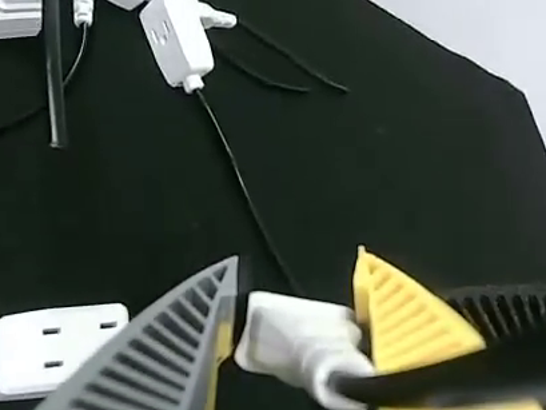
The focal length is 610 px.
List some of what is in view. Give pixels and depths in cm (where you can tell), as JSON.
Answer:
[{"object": "two-prong plug", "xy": [289, 335], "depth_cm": 10.5}, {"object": "outlet socket", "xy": [48, 350], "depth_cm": 23.1}, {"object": "black cable", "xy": [474, 373]}]

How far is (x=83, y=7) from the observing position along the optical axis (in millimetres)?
307

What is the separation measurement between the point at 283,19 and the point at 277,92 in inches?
3.03

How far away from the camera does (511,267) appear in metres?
0.53

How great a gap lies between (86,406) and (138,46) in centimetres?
28.9

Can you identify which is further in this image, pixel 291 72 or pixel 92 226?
pixel 291 72

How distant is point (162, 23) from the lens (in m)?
0.34

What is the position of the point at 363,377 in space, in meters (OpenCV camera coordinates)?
(0.013, 0.024, 0.088)

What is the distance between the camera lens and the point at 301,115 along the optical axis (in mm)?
418

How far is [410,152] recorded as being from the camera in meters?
0.50

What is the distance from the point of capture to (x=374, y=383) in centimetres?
8.4

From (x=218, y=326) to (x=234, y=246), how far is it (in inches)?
8.98

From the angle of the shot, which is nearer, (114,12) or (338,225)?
(114,12)

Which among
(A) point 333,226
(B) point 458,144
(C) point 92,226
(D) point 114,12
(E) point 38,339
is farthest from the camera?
(B) point 458,144

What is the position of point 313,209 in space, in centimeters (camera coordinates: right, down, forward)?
(2.6, 0.3, 38.8)

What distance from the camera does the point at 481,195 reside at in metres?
0.55

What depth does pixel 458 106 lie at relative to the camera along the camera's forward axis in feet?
1.95

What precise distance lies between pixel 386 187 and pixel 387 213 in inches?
0.91
